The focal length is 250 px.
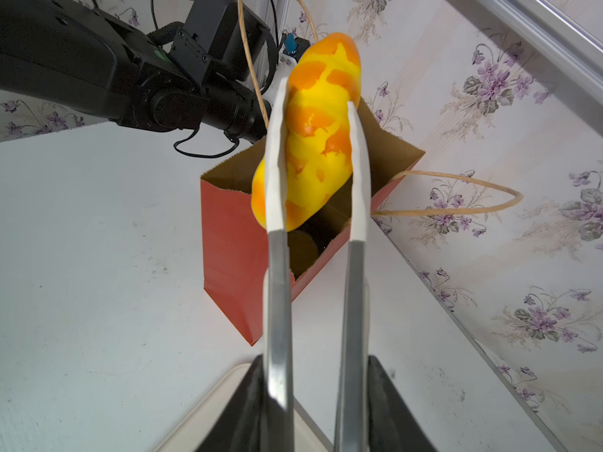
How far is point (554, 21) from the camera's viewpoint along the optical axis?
26.6cm

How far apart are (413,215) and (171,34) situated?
49.2cm

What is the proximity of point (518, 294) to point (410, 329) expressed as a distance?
0.202 metres

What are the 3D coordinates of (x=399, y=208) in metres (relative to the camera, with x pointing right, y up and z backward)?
(0.219, 0.037, -0.553)

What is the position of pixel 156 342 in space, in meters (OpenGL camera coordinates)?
(-0.193, -0.146, -0.348)

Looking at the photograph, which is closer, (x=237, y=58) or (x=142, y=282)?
(x=237, y=58)

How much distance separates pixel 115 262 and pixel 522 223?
2.088ft

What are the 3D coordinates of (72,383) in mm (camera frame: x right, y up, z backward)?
(-266, -171, -307)

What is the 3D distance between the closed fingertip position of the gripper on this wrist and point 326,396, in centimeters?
34.3

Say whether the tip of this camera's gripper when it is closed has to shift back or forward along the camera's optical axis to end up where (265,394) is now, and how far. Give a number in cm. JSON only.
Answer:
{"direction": "back", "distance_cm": 1.9}

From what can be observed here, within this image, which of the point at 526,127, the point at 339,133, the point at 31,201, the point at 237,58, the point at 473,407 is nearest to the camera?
the point at 339,133

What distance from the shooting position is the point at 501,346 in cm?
51.0

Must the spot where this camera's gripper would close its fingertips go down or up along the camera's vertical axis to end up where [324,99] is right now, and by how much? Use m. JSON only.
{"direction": "up", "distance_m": 0.115}

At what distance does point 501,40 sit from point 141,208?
58.1cm

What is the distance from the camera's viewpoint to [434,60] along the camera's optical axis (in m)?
0.402

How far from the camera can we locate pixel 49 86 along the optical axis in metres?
0.163

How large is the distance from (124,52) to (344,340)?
0.743 ft

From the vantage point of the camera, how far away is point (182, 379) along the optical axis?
1.111 feet

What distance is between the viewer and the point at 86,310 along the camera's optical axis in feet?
1.122

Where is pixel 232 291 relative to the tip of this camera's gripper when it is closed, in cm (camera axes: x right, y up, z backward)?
(-8.4, -2.1, -20.3)

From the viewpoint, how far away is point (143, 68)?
19.4 cm

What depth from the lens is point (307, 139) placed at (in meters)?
0.137

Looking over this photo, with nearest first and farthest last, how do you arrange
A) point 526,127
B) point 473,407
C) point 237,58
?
point 237,58 → point 526,127 → point 473,407

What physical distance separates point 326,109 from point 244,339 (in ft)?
1.114

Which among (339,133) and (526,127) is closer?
(339,133)

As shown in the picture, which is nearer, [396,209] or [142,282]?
[142,282]

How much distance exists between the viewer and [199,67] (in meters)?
0.240
